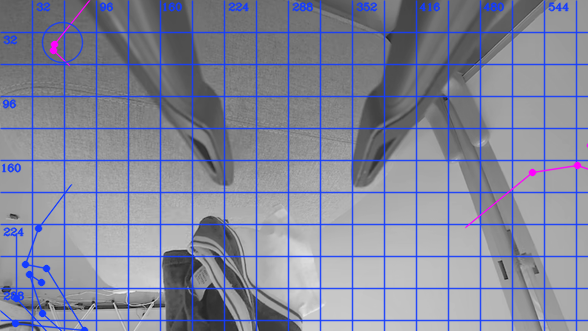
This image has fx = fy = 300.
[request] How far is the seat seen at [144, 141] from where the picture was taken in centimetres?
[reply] Roughly 32.4 centimetres
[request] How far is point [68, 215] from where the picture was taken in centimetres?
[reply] Roughly 44.2 centimetres
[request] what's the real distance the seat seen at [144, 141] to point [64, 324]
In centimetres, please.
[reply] Roughly 320.0 centimetres
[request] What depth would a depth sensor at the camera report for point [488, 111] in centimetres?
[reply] Roughly 57.8 centimetres
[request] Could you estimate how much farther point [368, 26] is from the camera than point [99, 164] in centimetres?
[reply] Roughly 13.4 centimetres
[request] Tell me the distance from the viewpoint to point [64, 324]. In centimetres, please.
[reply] Roughly 249.4 centimetres
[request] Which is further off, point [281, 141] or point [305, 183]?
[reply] Point [305, 183]
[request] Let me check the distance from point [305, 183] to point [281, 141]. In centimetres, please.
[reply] Roughly 8.3 centimetres
